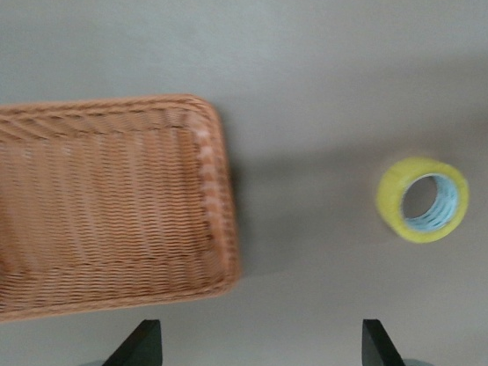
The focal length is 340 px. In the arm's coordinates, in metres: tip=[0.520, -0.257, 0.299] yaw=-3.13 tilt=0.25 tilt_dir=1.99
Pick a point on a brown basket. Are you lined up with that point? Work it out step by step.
Brown basket: at (118, 214)
Spot straight below the gripper: (251, 174)
Offset right in the image ≈ -0.176 m
Offset up in the image ≈ -0.044 m
Image right, in the arm's axes = (cos(yaw), sin(yaw)) = (cos(-3.13), sin(-3.13)) = (-1.000, -0.012)
Image up, in the arm's axes = (-sin(yaw), cos(yaw)) = (0.012, -1.000)
Move = offset right · image right + offset up · image up = -0.176 · (-1.000, -0.012) + (-0.044) · (0.012, -1.000) = (0.175, 0.046) m
Goal = tip + move = (0.520, -0.257) + (0.175, 0.046) = (0.695, -0.211) m
Distance to move = √(0.175² + 0.046²) = 0.181 m
Lined up (within 0.02 m)? 0.181 ≥ 0.02, so no
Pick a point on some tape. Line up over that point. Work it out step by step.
Tape: at (444, 215)
Spot straight below the gripper: (251, 174)
Offset right in the image ≈ 0.260 m
Offset up in the image ≈ -0.065 m
Image right, in the arm's axes = (cos(yaw), sin(yaw)) = (cos(-3.13), sin(-3.13)) = (-1.000, -0.012)
Image up, in the arm's axes = (-sin(yaw), cos(yaw)) = (0.012, -1.000)
Move = offset right · image right + offset up · image up = 0.260 · (-1.000, -0.012) + (-0.065) · (0.012, -1.000) = (-0.261, 0.062) m
Goal = tip + move = (0.520, -0.257) + (-0.261, 0.062) = (0.259, -0.195) m
Distance to move = √((-0.261)² + 0.062²) = 0.268 m
Lined up to begin with (within 0.02 m)? 0.268 ≥ 0.02, so no
